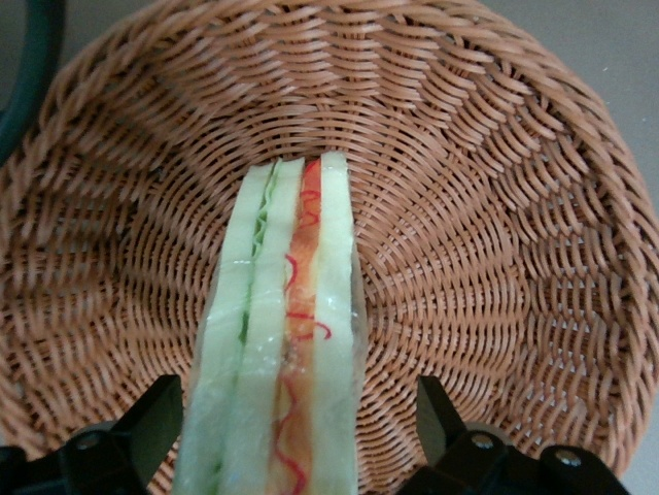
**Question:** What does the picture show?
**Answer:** A wrapped sandwich with white bread and green and orange-red filling lies in a round woven basket, with black gripper jaws at the bottom of the view.

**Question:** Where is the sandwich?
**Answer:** The sandwich is in the woven basket, between the two black gripper jaws.

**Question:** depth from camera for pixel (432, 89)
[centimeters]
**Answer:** 17.6

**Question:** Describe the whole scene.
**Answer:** A round, brown woven basket fills most of the view and rests on a grey surface. Inside it is a long sandwich in clear wrapping, with layers of pale bread, a frilly green layer and an orange layer with red squiggles. Two black gripper jaws reach in from the bottom corners, and part of a dark teal curved object shows at the upper left.

